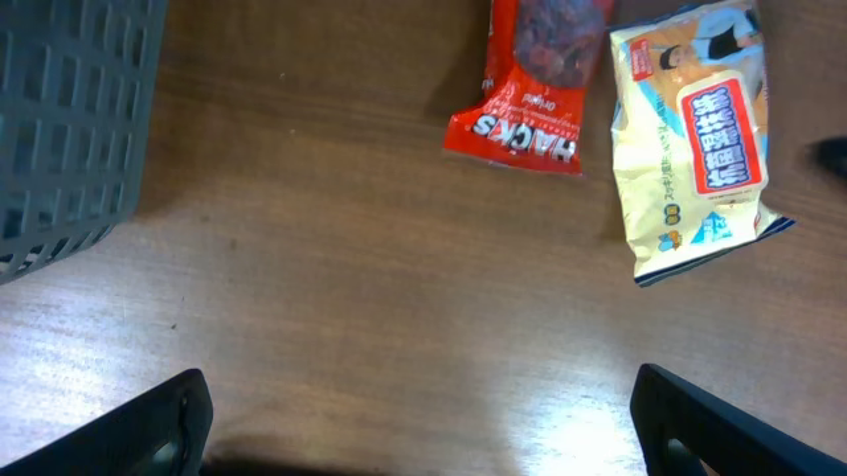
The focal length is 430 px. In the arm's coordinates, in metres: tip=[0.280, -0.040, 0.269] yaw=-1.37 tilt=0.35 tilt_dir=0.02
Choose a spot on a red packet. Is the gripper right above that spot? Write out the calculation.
Red packet: at (516, 131)
Spot straight below the gripper: (402, 240)
Gap right in the picture ≈ 0.089 m
Gap up in the picture ≈ 0.092 m
Picture right, in the arm's axes = (cos(yaw), sin(yaw)) = (cos(-1.37), sin(-1.37)) = (0.199, -0.980)
Picture up, in the arm's axes = (-sin(yaw), cos(yaw)) = (0.980, 0.199)
Move = gap right · picture right + gap up · picture up = 0.089 · (0.199, -0.980) + 0.092 · (0.980, 0.199) = (0.108, -0.069) m
Target = tip + move = (0.280, -0.040) + (0.108, -0.069) = (0.388, -0.109) m
Length of the move = √(0.108² + (-0.069)²) = 0.128 m
Lined up (within 0.02 m)? 0.128 ≥ 0.02, so no
